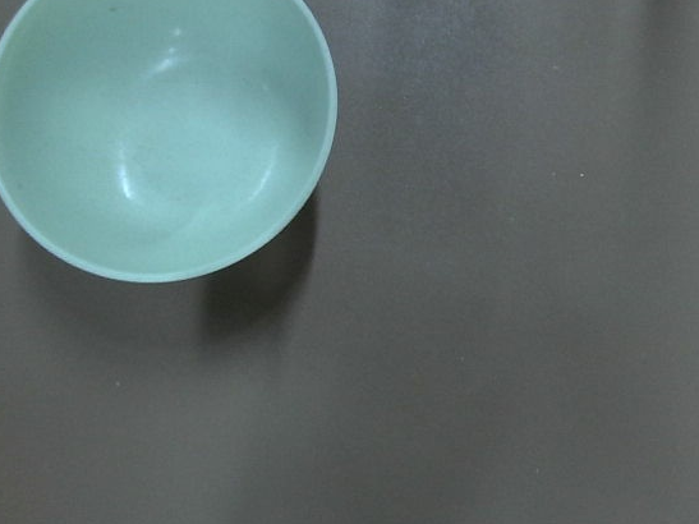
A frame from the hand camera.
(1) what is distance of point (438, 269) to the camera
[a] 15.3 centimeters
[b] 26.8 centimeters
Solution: [b]
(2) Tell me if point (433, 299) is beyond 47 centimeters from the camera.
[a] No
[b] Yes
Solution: [a]
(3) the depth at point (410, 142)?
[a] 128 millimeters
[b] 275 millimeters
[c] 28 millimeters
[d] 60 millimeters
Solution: [b]
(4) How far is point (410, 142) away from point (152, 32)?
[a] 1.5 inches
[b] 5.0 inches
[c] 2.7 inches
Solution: [b]
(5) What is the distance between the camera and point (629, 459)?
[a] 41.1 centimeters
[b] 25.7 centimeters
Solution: [b]
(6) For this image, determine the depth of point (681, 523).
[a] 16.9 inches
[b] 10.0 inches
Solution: [b]
